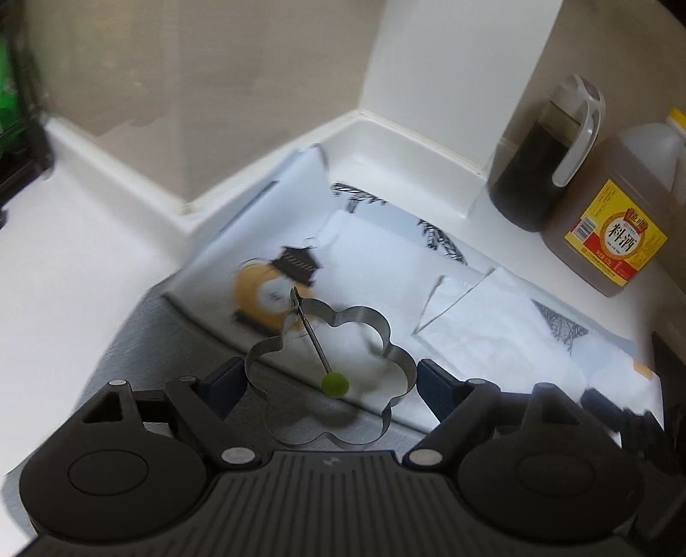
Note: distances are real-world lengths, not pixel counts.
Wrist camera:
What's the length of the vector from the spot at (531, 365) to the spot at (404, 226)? 162 millimeters.
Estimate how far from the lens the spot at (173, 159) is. 159 millimeters.
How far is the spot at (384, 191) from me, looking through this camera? 315 millimeters.
